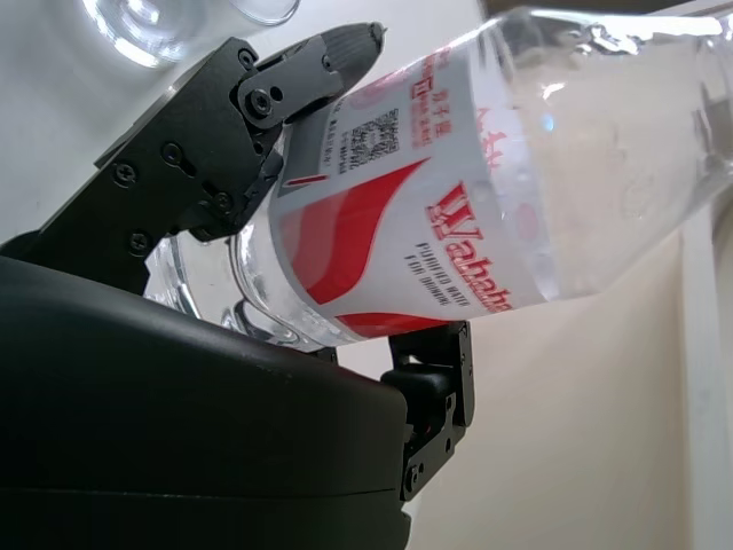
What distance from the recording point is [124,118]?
24.0 cm

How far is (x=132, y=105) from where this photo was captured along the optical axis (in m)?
0.244

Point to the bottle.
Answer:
[458,218]

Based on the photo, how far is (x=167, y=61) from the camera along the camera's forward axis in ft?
0.848
